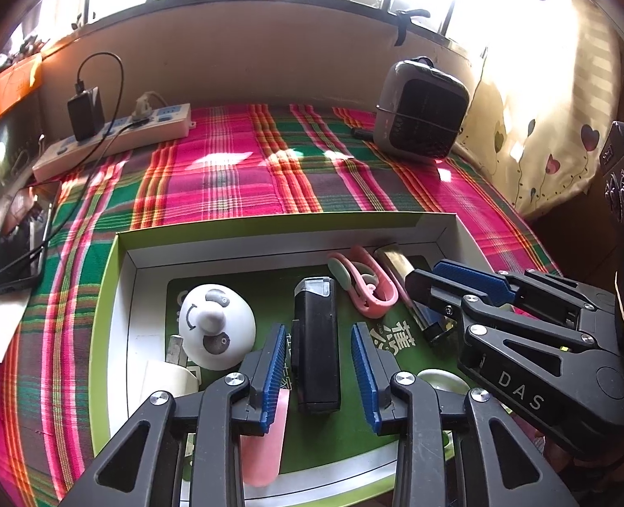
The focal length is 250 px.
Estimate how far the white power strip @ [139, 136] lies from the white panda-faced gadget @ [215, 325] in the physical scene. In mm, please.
I'd say 274 millimeters.
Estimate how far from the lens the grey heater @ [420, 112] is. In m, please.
0.254 meters, roughly.
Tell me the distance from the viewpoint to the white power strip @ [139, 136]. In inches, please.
Estimated at 9.3 inches.
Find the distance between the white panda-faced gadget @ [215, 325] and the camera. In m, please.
Maybe 0.109 meters.
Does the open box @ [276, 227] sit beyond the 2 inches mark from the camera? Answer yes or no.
Yes.
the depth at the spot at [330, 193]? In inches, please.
The spot at [330, 193] sits about 8.9 inches away.
